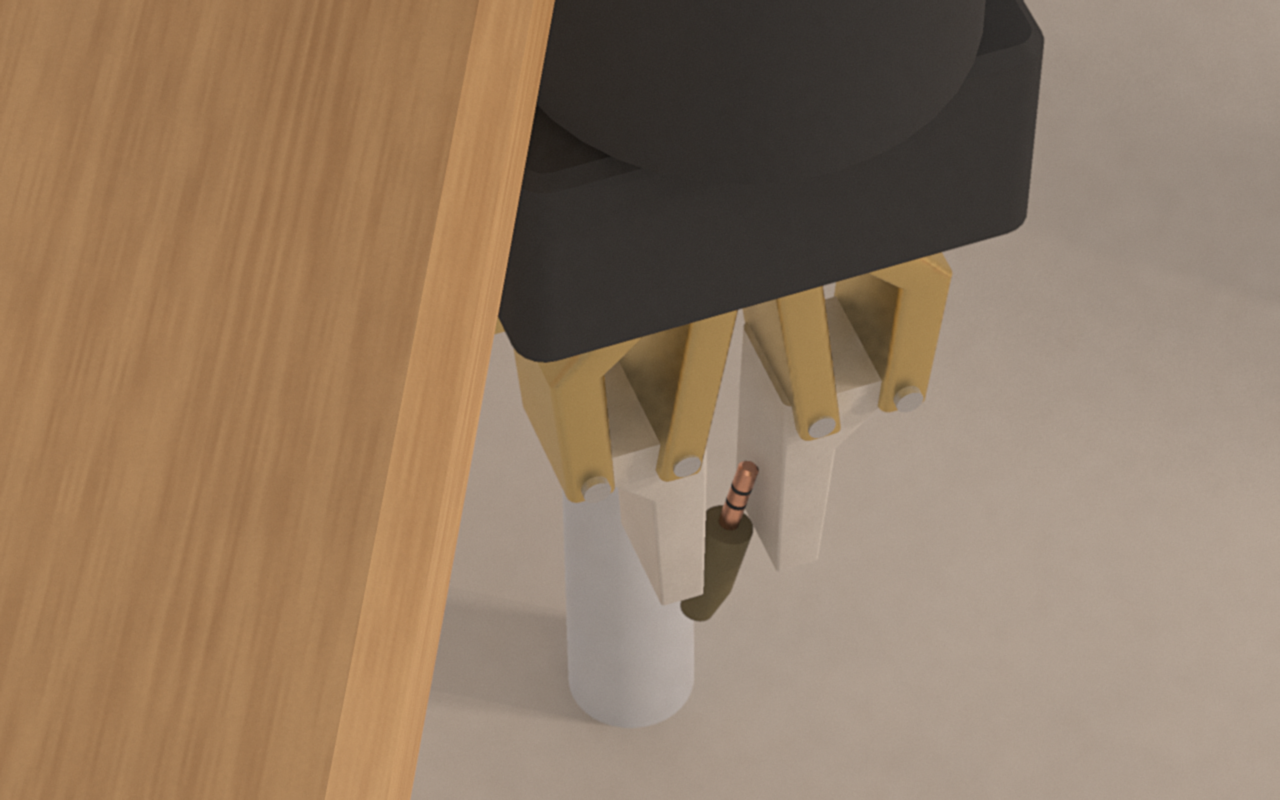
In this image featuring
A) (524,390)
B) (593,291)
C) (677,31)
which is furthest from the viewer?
(524,390)

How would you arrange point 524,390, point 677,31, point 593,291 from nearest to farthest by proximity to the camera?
point 677,31 → point 593,291 → point 524,390

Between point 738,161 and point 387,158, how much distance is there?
0.100m

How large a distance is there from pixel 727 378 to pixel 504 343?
0.175 feet

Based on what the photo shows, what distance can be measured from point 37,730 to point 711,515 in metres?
0.277

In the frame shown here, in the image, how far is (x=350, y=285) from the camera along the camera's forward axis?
635mm

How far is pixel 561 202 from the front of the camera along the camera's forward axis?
2.454 ft

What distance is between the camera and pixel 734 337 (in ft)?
4.042

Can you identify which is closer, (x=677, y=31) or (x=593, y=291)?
(x=677, y=31)

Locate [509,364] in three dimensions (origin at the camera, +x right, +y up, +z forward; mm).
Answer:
(-31, 8, 1227)

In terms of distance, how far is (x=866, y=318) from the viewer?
82.7cm

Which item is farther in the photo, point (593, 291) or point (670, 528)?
point (670, 528)

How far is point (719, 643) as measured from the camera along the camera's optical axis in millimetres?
1175

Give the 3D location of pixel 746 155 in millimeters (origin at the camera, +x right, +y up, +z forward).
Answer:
(15, 34, 736)

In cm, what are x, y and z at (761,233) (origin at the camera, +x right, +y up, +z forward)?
(1.8, 2.4, 77.0)

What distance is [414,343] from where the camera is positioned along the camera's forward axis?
0.629 metres

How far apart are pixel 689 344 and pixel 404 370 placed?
17.6cm

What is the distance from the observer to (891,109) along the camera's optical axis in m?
0.739

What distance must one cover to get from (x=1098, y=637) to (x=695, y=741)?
9.5cm

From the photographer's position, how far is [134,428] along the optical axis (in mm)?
621

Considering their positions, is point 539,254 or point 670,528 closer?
point 539,254

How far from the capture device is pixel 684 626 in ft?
3.748

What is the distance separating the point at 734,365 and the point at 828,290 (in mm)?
32
